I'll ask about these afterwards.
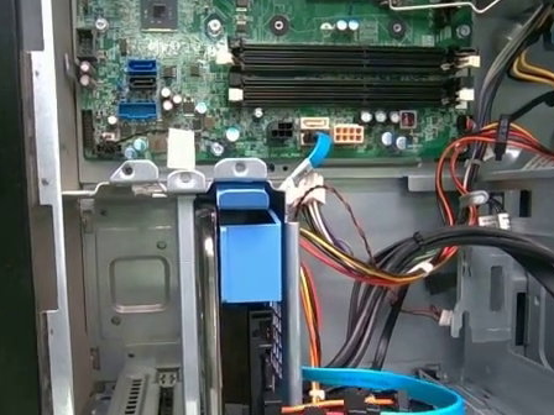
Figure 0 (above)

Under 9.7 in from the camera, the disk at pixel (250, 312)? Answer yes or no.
Yes
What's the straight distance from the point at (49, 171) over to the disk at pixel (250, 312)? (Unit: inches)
3.2 in
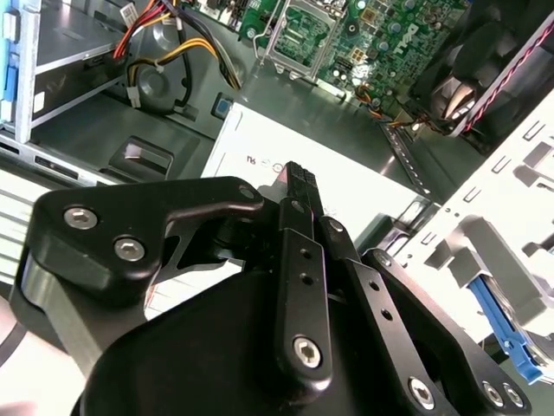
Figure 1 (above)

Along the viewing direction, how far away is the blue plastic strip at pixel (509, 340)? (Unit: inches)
13.3 in
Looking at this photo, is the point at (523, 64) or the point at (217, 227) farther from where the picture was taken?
The point at (523, 64)
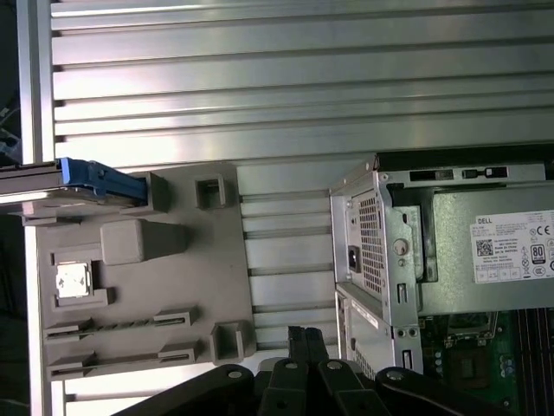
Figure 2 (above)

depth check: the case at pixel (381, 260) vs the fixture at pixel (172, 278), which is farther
The fixture
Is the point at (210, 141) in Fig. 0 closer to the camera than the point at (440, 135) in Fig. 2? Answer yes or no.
Yes
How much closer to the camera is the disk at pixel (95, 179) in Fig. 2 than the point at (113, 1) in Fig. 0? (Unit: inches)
2.6 in
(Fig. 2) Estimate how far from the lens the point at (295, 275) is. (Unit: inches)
14.5 in
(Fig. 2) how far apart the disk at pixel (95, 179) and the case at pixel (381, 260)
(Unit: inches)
7.7 in
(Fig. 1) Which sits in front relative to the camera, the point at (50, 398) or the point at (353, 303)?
The point at (353, 303)
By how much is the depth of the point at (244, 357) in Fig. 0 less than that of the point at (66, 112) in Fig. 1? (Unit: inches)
4.2 in
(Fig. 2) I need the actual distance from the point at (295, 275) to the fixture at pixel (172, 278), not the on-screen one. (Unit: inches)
5.1 in
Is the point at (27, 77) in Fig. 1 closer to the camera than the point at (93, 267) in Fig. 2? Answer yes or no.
Yes
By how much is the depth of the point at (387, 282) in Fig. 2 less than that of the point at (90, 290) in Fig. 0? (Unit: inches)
4.3 in
